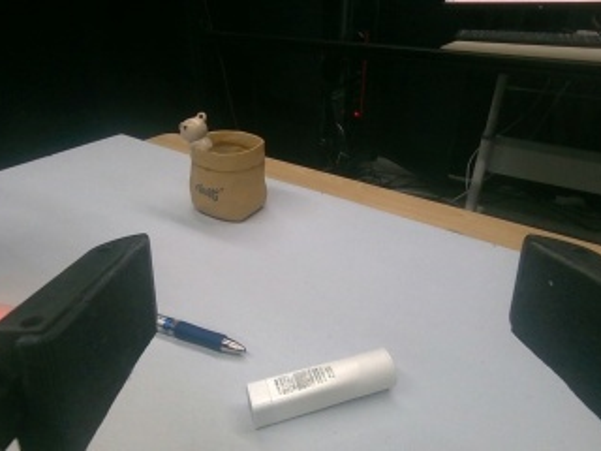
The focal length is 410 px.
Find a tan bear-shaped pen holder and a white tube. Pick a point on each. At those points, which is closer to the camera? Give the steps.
Tan bear-shaped pen holder: at (216, 185), depth ≈ 41.8 cm
White tube: at (288, 395), depth ≈ 23.1 cm
Depths: 23.1 < 41.8
Closer to the camera: white tube
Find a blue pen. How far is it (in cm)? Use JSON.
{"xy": [175, 327], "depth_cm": 29.1}
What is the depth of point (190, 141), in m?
0.416
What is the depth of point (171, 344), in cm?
28.9
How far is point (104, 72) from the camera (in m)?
1.234
